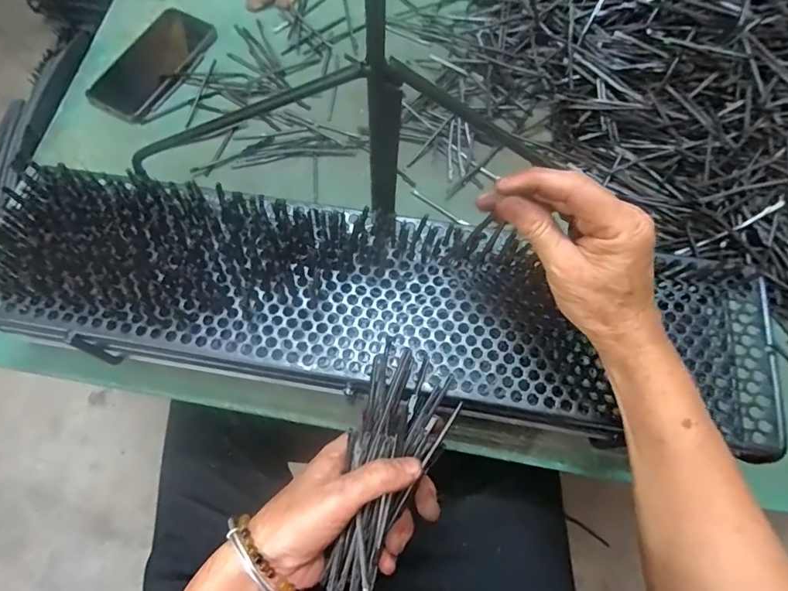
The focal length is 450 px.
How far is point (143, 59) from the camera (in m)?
0.53
